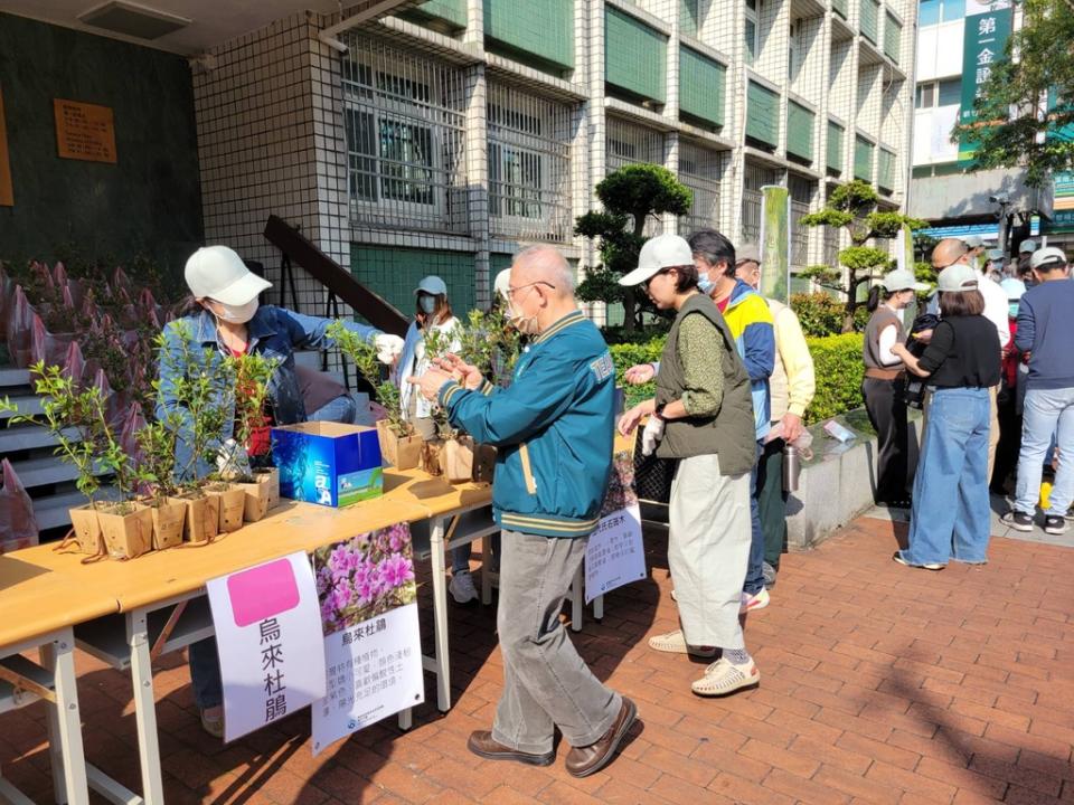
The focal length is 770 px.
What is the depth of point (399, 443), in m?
3.648
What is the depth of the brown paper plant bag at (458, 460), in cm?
339.8
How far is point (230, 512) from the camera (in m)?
2.768
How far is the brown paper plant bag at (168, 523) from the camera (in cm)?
258.4
